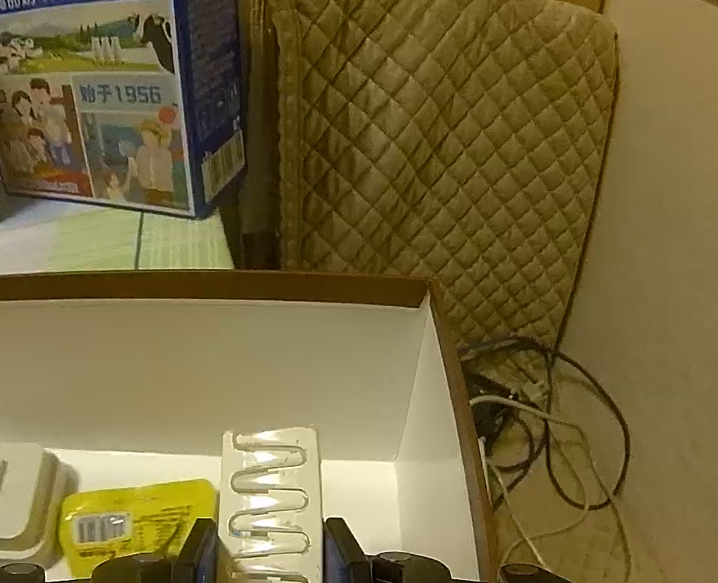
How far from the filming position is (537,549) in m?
0.605

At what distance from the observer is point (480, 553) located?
145 millimetres

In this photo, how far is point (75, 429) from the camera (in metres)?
0.267

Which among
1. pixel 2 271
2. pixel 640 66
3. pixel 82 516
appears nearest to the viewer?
pixel 82 516

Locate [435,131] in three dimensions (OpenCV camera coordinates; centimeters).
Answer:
(8.2, -16.8, 58.8)

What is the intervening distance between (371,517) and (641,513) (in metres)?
0.557

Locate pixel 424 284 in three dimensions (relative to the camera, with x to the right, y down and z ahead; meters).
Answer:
(0.026, -0.003, 0.228)

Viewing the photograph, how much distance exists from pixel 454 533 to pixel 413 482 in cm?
7.7

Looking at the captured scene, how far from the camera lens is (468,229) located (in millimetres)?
669

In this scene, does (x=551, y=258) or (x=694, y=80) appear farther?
(x=551, y=258)

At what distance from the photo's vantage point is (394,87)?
54.5 cm

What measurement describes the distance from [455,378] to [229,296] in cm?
9.2

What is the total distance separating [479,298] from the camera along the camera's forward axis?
72.9 cm

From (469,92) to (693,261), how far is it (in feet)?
0.989

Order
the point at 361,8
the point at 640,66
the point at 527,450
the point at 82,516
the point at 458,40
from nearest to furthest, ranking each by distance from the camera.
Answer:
1. the point at 82,516
2. the point at 361,8
3. the point at 458,40
4. the point at 640,66
5. the point at 527,450

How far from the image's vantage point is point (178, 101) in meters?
0.401

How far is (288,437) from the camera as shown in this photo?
0.459ft

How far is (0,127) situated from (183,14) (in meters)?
0.223

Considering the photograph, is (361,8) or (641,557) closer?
(361,8)

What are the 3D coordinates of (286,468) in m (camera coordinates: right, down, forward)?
(-0.017, 0.043, 0.135)

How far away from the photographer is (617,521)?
0.642 metres

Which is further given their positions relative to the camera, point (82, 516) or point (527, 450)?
point (527, 450)

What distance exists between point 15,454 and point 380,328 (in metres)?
0.186
